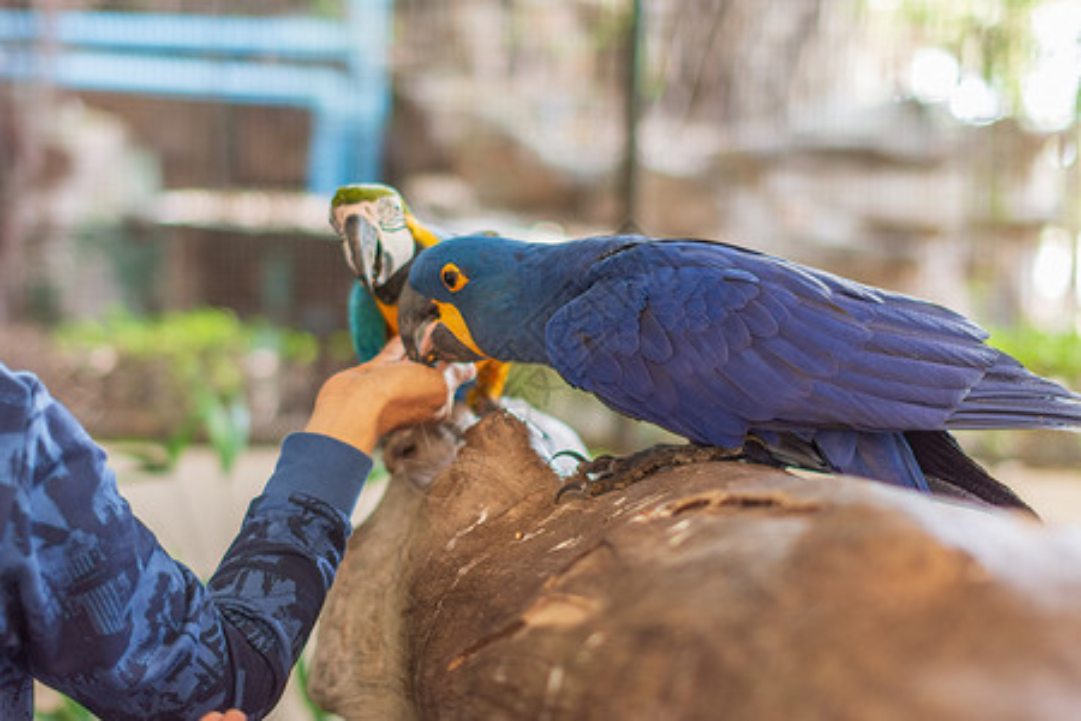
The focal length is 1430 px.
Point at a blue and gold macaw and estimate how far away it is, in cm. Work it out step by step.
Location: (387, 270)
Opposite edges: (344, 186), (472, 404)
Size in the image = sqrt((472 - 344)**2 + (404 - 186)**2) = 253 px
Actual size ~ 20.0 cm
Distance from the camera = focal length * actual size / size in the image = 1430 * 20.0 / 253 = 113.0 cm
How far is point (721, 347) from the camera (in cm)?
99.9
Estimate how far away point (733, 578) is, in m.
0.71
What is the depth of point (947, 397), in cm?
94.8
